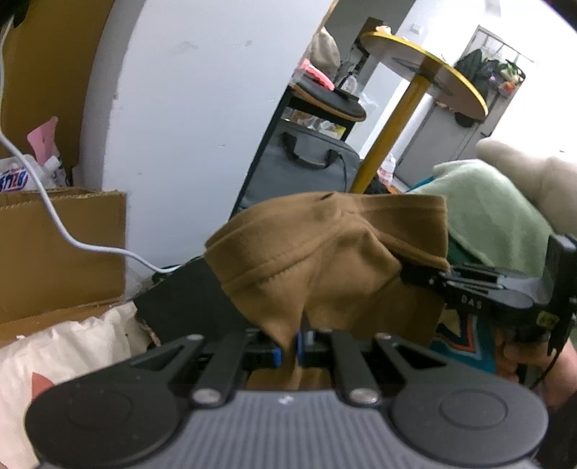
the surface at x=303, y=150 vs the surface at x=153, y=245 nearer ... The surface at x=153, y=245.
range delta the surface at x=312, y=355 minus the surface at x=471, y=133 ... -168.4 centimeters.
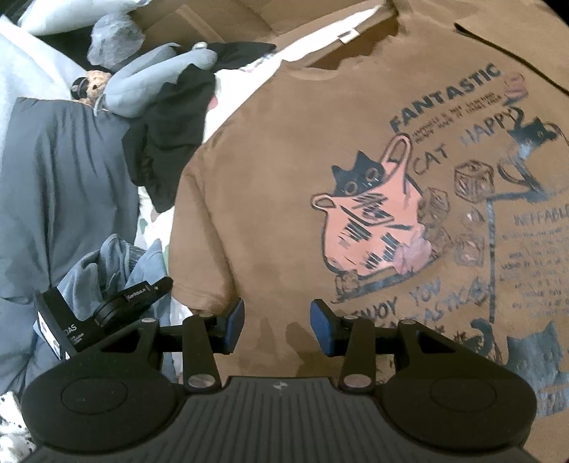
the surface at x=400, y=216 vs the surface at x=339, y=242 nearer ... The surface at x=400, y=216.
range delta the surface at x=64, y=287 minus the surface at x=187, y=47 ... -18.2 centimeters.
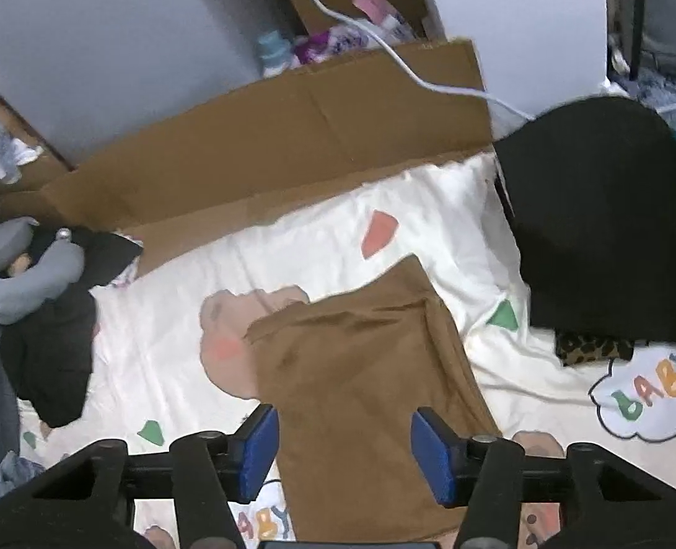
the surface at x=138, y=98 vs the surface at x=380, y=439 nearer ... The surface at x=380, y=439.
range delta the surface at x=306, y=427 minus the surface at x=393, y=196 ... -13.7 centimeters.
